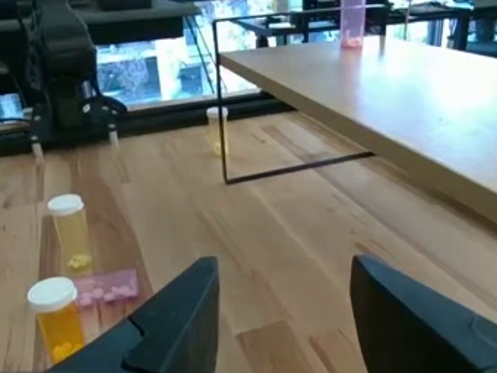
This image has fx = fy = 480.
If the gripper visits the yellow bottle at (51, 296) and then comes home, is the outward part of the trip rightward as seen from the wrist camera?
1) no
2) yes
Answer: 1
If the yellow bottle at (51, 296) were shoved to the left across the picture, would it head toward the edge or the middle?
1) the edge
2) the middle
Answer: 1
